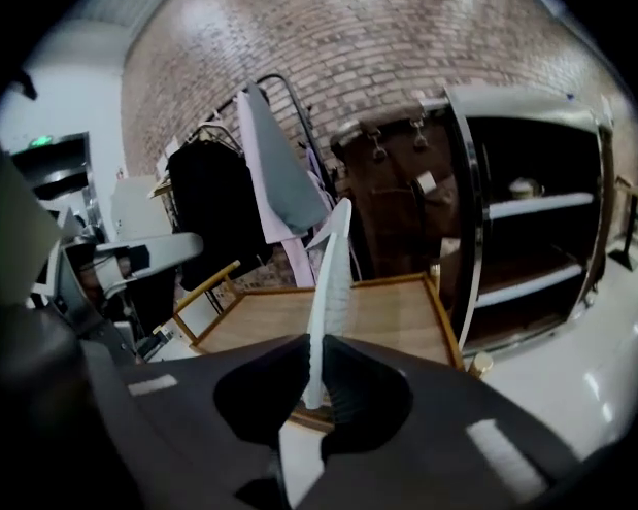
**Judge whether the spot at pixel (353, 155) lies more than 0.8 m away from the camera. Format: JSON**
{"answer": false}

**Judge whether the spot at pixel (283, 298) lies more than 0.3 m away from the camera. Format: JSON**
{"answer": true}

**Judge whether the spot at pixel (380, 145) lies more than 0.13 m away from the camera. Format: JSON**
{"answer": true}

**Judge whether the spot at pixel (199, 309) lies more than 0.69 m away from the camera. Format: JSON**
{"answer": true}

